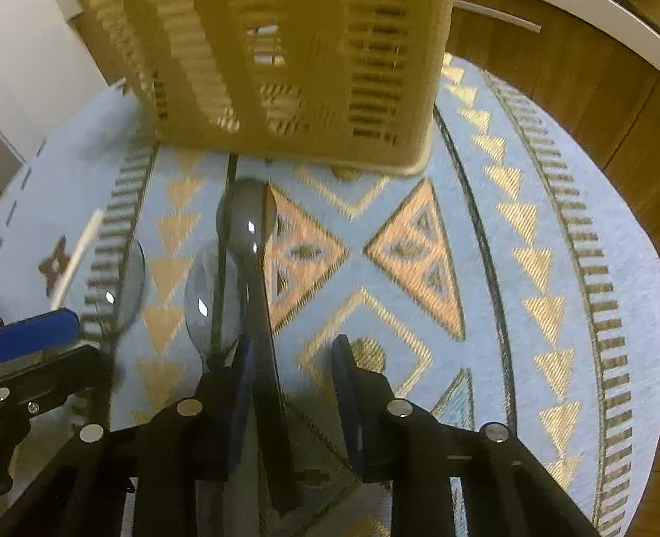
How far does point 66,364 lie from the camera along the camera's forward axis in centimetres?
9.3

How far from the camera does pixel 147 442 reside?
59 millimetres

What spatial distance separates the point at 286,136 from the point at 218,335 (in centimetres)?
10.8

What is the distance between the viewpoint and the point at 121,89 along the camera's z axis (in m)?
0.241

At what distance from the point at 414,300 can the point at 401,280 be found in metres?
0.011

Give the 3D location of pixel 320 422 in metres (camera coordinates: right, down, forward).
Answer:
(-0.003, 0.063, 0.124)

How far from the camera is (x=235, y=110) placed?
0.153 metres

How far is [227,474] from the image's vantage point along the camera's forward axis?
0.063 meters

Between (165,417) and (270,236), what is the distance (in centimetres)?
10.6

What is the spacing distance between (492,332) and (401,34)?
0.428 feet

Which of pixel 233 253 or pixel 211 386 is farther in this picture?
pixel 233 253

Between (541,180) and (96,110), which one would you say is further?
(96,110)

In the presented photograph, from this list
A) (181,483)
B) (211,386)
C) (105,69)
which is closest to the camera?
(181,483)

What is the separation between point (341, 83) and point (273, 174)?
6.8 centimetres

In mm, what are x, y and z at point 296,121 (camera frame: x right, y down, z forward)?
(-15, -74, 152)

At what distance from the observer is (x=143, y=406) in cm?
12.7

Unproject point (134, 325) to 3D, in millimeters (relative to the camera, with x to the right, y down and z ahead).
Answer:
(-99, 30, 144)

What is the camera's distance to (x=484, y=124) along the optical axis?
187 mm

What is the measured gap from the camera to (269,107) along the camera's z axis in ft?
0.483

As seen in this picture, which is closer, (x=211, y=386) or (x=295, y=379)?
(x=211, y=386)

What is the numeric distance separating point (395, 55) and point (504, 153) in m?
0.110

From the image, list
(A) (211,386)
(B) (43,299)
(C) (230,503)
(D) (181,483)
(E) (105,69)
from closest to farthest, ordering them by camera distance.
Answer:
(D) (181,483), (A) (211,386), (C) (230,503), (B) (43,299), (E) (105,69)

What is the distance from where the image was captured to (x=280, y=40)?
0.356ft
